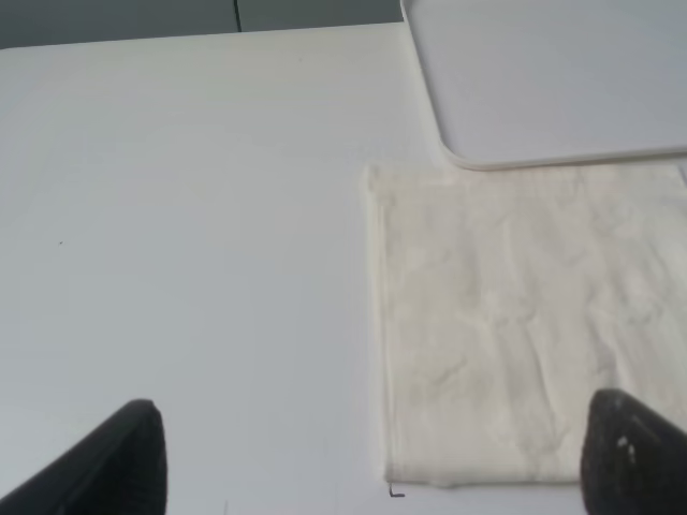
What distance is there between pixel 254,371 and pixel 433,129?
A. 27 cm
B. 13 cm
A. 27 cm
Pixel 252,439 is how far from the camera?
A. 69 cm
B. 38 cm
B. 38 cm
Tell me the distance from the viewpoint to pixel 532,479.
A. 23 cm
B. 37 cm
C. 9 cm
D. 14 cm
B. 37 cm
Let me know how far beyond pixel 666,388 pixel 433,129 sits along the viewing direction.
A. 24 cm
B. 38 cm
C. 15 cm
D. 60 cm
C. 15 cm
